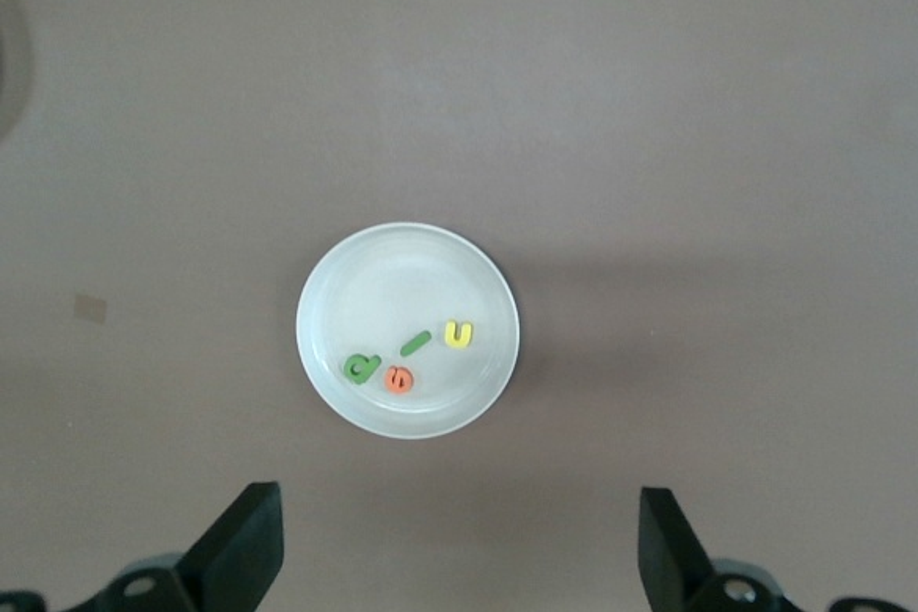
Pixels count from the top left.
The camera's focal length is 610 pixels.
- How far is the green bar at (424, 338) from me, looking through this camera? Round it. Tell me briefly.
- Depth: 56 cm.
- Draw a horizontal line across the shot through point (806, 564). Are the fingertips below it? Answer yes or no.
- No.
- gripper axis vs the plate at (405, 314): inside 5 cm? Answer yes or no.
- no
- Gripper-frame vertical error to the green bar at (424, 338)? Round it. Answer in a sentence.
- You'd move 4 cm down.
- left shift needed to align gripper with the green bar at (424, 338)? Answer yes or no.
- yes
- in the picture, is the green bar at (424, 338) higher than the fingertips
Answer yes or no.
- Yes.
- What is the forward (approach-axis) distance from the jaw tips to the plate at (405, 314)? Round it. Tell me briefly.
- Approximately 40 cm.
